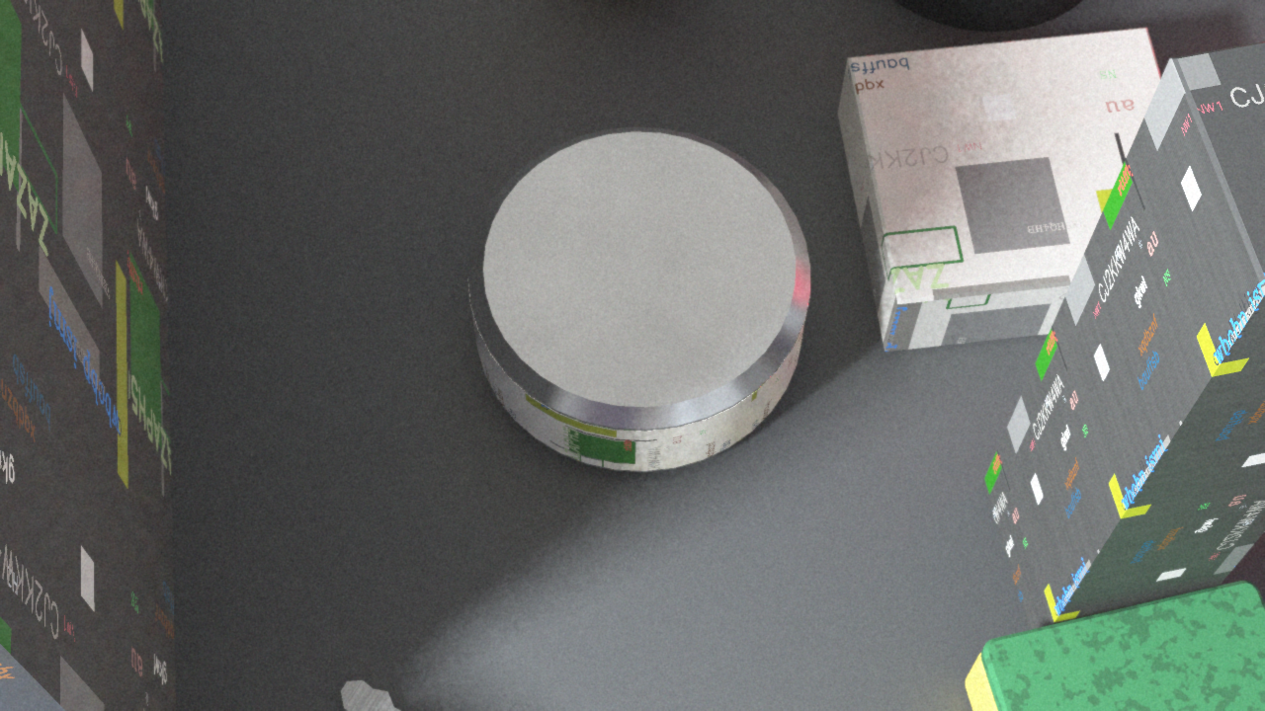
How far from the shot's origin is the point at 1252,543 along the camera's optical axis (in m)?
0.426

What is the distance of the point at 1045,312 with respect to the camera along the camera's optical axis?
49.5 cm

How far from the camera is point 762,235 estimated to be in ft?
1.577

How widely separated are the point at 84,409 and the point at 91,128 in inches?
2.89

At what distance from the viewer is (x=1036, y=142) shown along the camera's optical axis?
1.641 feet

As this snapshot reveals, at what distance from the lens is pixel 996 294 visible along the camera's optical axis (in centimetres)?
48.3

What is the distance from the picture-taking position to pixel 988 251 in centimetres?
48.6

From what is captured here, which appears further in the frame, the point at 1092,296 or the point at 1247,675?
the point at 1247,675

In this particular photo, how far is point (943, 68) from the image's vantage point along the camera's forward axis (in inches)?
20.08

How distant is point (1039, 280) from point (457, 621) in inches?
6.57

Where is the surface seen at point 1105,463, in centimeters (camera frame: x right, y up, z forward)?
(9.6, -2.2, 39.2)

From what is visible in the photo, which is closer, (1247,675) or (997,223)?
(1247,675)

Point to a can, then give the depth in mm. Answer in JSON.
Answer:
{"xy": [638, 297], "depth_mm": 473}

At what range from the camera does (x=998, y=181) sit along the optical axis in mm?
495

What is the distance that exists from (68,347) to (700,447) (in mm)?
158

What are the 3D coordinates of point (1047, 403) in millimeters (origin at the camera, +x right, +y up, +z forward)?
(91, -10, 423)

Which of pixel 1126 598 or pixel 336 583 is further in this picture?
pixel 336 583

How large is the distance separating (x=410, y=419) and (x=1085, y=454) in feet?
0.584
